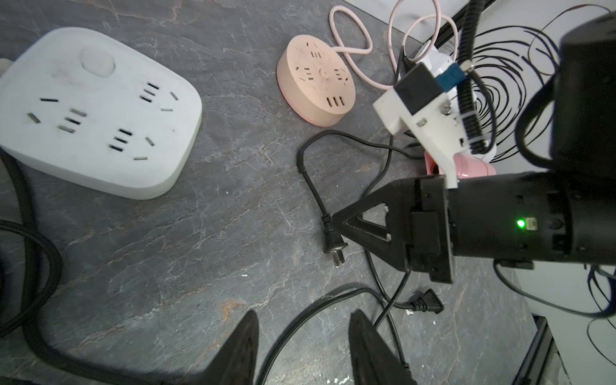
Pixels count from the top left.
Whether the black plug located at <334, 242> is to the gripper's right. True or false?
True
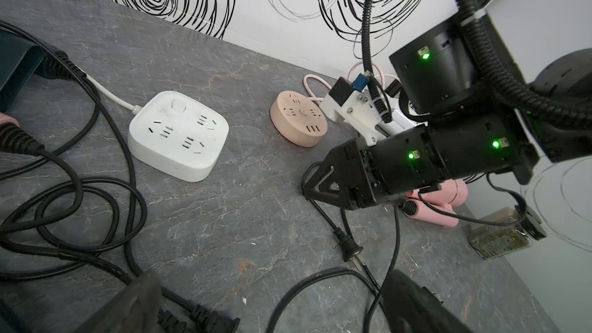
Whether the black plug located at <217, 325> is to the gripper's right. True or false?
False
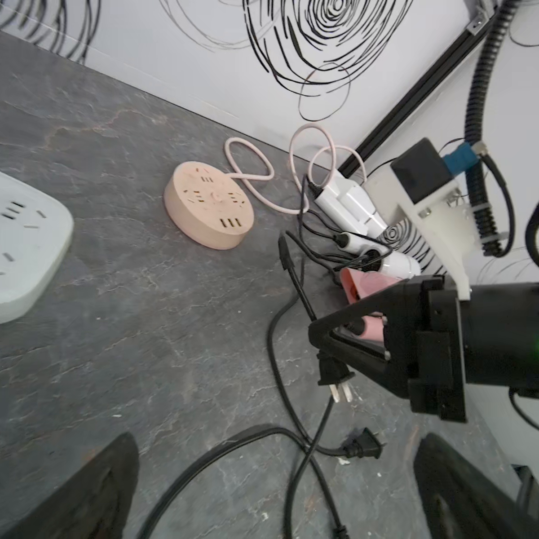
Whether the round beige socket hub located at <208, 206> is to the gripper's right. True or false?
False
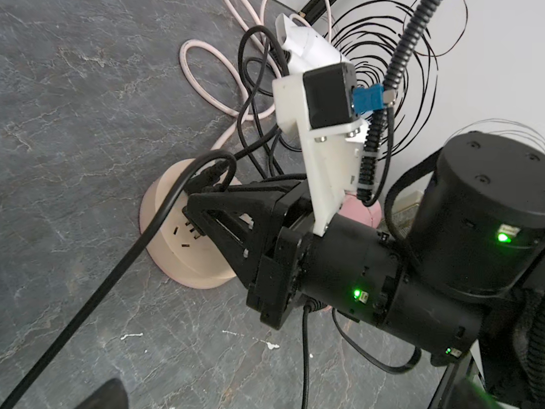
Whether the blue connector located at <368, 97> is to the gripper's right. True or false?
True
